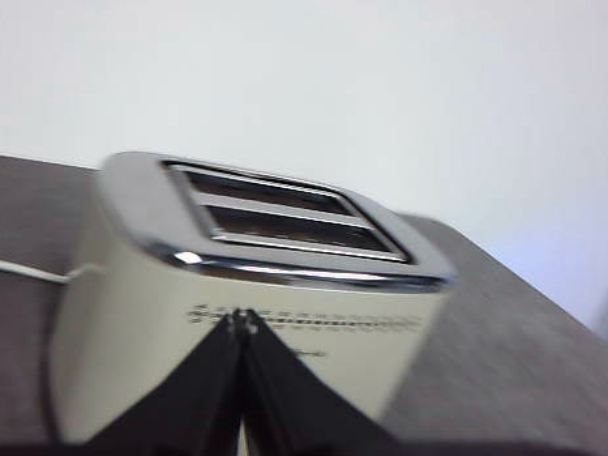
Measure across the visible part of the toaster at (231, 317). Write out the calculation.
True size ≈ 25.1 cm
Endpoints: (64, 288), (416, 351)
Size in the image = √((416 - 64)² + (351 - 288)²) = 358 px
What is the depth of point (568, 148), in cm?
114.0
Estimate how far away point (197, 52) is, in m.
0.826
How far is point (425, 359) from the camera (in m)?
0.671
